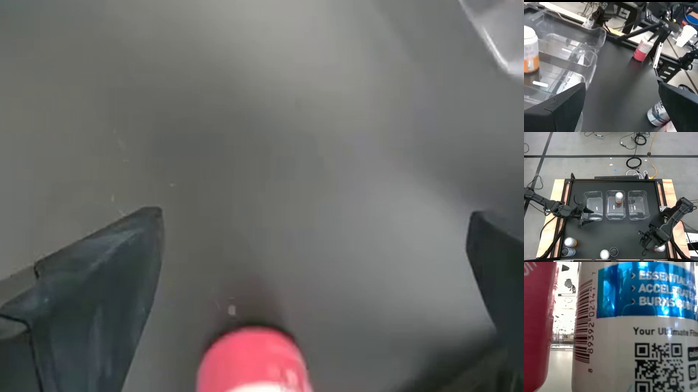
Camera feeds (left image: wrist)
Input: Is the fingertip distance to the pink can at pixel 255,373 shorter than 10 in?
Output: yes
